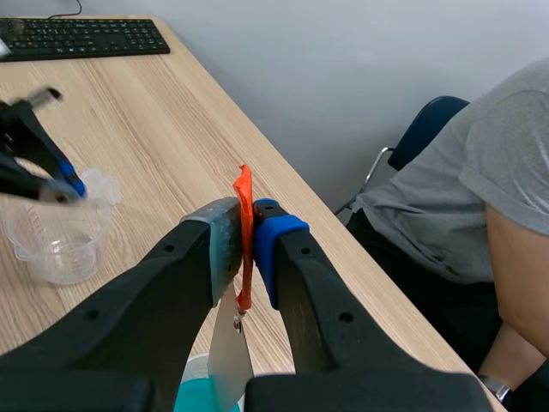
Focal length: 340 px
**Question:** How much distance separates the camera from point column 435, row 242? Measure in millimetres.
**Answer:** Roughly 676 mm from the viewpoint.

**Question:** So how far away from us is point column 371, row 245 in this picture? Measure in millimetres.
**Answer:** I'd say 784 mm.

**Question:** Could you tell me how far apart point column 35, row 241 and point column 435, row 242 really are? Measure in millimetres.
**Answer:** About 662 mm.

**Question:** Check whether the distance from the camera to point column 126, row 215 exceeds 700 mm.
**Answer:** No

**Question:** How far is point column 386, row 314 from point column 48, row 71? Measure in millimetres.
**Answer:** It's about 690 mm.

